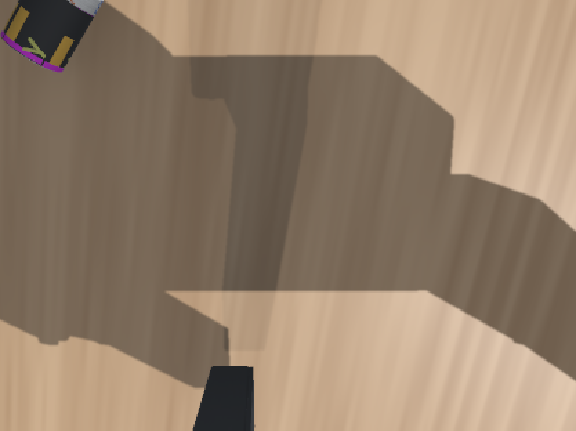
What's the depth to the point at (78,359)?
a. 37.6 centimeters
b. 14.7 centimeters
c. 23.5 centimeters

b. 14.7 centimeters

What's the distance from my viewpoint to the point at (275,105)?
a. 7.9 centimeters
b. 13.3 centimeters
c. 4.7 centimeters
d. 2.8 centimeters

b. 13.3 centimeters

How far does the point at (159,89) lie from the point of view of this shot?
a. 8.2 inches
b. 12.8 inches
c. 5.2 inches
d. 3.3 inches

c. 5.2 inches

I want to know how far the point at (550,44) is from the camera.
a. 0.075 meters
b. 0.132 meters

b. 0.132 meters

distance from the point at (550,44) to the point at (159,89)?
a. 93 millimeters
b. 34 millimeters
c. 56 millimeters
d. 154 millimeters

a. 93 millimeters

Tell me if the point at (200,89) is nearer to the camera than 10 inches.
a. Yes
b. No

a. Yes

